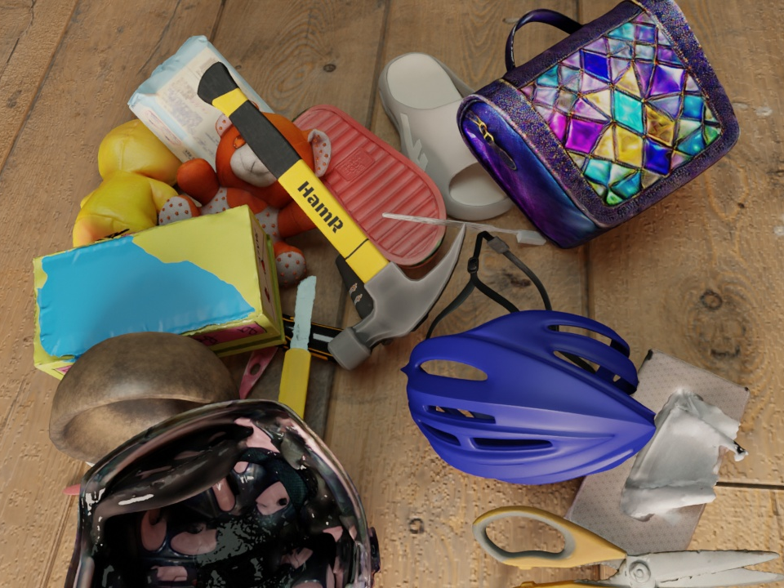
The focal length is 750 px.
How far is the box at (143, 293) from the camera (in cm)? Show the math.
Edge pixels: (34, 312), (276, 274)
Actual span across the line of sight ≈ 23.3 cm
Apparent span = √((276 - 34)² + (312 - 274)²) = 245 px
Depth = focal length × actual span / apparent span = 750 × 23.3 / 245 = 71.3 cm
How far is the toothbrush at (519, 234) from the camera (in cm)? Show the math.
Edge pixels: (382, 216), (546, 240)
Actual span across the line of sight ≈ 16.5 cm
Apparent span = √((546 - 382)² + (240 - 216)²) = 166 px
Depth = focal length × actual span / apparent span = 750 × 16.5 / 166 = 74.5 cm
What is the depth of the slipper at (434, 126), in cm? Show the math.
Edge pixels: (410, 52), (471, 220)
Actual span across the line of sight ≈ 20.1 cm
Apparent span = √((471 - 410)² + (220 - 52)²) = 179 px
Depth = focal length × actual span / apparent span = 750 × 20.1 / 179 = 84.2 cm
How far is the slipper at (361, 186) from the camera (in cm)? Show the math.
Edge pixels: (315, 105), (435, 251)
Actual span across the line of sight ≈ 20.7 cm
Apparent span = √((435 - 315)² + (251 - 105)²) = 189 px
Depth = focal length × actual span / apparent span = 750 × 20.7 / 189 = 82.1 cm
